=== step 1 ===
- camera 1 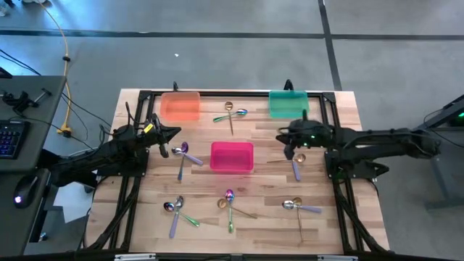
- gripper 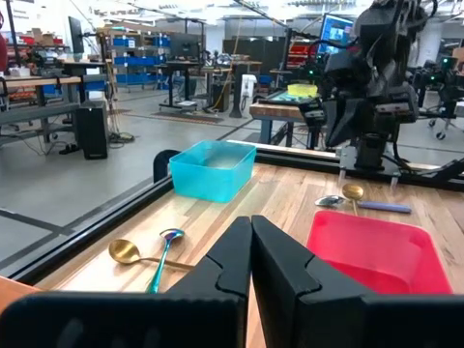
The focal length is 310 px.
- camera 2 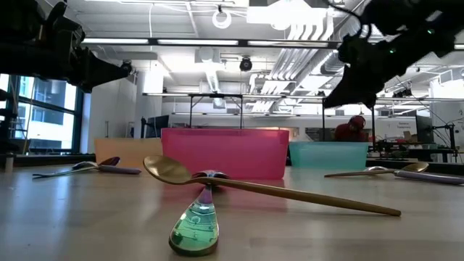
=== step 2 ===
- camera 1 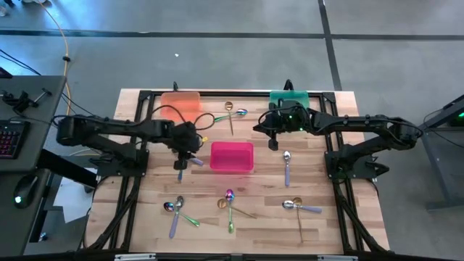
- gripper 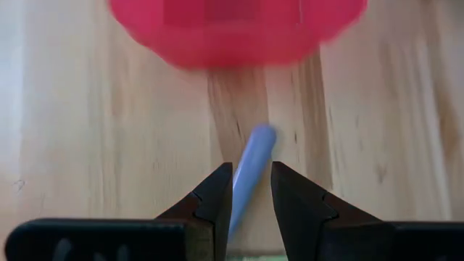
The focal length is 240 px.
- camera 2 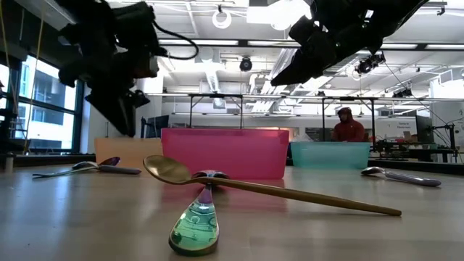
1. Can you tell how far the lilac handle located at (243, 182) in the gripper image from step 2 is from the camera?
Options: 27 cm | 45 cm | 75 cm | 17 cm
17 cm
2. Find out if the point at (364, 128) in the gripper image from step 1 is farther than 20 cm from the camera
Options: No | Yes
Yes
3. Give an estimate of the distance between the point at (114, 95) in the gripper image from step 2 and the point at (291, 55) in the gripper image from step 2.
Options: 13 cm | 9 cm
13 cm
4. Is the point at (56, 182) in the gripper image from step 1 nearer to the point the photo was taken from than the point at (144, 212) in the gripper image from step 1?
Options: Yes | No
No
